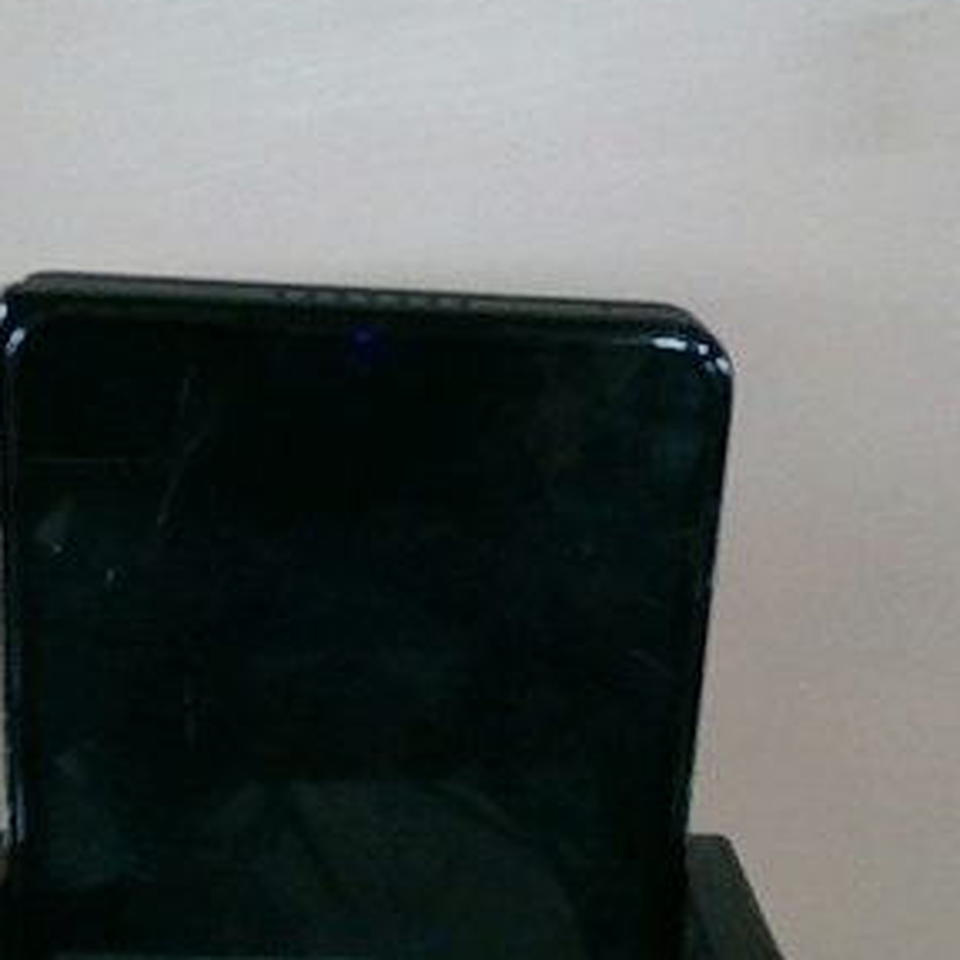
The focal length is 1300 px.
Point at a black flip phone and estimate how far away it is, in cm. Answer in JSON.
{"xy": [362, 560], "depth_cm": 12.4}
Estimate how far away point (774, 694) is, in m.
0.303
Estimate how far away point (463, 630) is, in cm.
12.6
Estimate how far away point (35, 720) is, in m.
0.126
